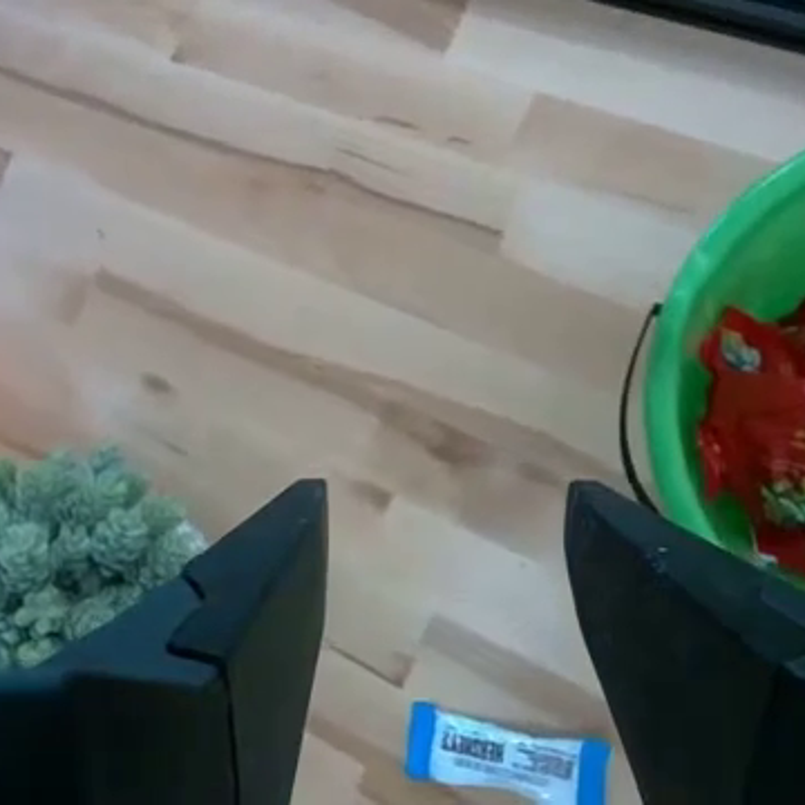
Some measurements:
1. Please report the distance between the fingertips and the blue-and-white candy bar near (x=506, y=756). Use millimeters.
It measures 271 millimeters.
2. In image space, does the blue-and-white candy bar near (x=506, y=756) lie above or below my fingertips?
In the image, the blue-and-white candy bar near (x=506, y=756) is below the fingertips.
